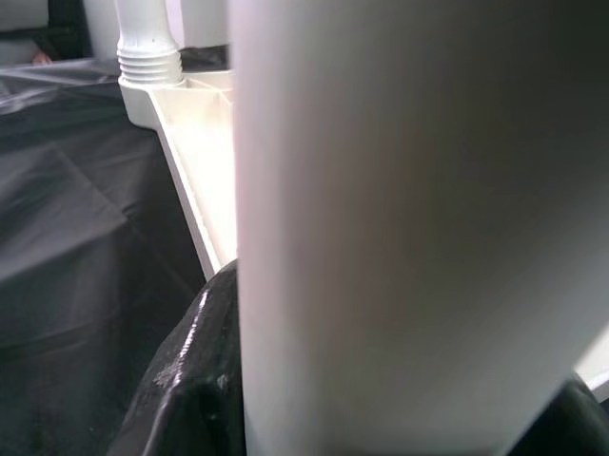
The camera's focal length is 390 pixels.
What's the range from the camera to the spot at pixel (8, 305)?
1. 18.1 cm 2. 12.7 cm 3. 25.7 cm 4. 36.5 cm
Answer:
1.
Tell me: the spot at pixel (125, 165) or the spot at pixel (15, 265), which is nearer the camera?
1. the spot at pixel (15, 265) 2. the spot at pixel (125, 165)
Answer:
1.
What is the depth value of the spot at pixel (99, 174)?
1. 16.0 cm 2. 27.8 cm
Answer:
2.
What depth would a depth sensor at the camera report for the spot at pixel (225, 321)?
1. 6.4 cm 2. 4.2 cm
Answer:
1.
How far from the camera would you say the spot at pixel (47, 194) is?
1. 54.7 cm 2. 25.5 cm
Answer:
2.
